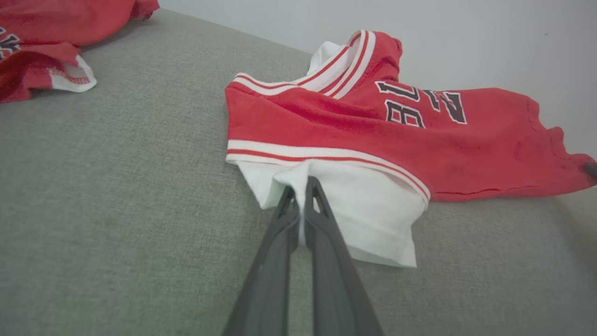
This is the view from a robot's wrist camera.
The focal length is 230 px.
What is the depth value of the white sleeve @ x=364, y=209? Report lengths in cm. 14.2 centimeters
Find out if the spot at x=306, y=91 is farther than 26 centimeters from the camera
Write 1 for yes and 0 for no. 0
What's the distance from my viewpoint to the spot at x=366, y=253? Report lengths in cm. 13.9 centimeters
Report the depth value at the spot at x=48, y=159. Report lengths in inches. 5.1 inches
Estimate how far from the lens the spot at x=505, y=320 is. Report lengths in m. 0.158 meters
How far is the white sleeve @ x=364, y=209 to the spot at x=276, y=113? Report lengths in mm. 98 millimeters
